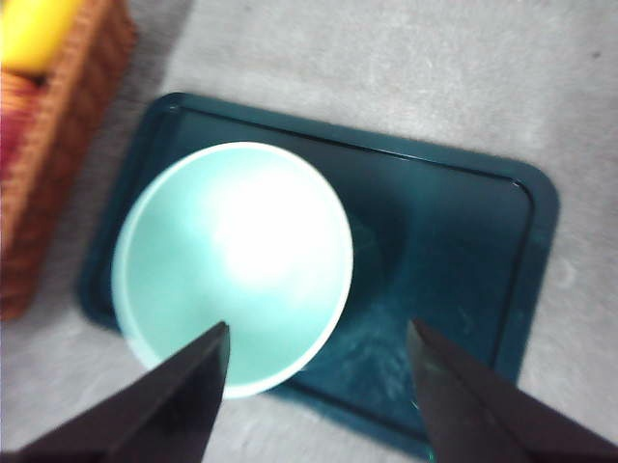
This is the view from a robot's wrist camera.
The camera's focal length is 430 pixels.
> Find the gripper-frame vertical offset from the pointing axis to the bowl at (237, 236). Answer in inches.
1.1 in down
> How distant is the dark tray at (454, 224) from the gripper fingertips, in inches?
5.7 in
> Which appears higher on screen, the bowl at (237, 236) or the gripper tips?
the bowl at (237, 236)
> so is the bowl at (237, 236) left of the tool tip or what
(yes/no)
yes
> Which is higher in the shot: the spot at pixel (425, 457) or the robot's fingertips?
the robot's fingertips
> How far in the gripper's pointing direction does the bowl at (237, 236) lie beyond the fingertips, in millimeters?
145 mm
